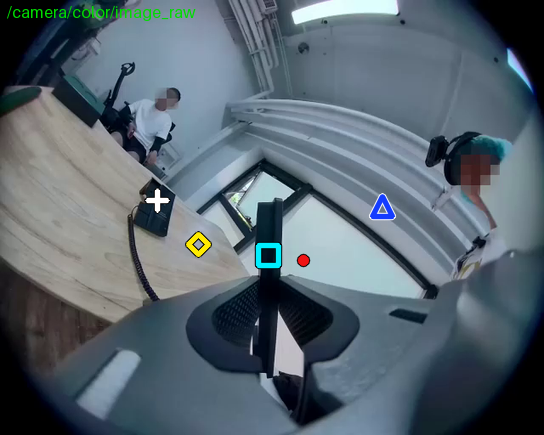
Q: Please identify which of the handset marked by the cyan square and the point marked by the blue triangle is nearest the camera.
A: the handset marked by the cyan square
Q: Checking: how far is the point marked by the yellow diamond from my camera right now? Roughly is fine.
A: 57 centimetres
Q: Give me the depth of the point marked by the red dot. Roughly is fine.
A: 117 centimetres
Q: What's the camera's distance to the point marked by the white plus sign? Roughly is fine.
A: 36 centimetres
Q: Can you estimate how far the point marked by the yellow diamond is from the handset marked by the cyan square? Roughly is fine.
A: 59 centimetres
